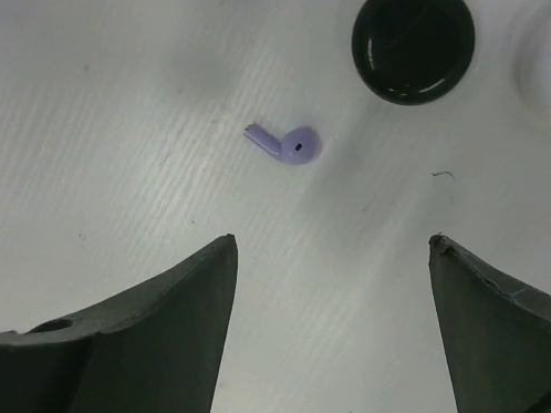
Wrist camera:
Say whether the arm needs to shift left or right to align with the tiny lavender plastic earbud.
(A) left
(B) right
(A) left
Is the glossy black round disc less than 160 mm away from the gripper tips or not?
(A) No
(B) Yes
(B) Yes
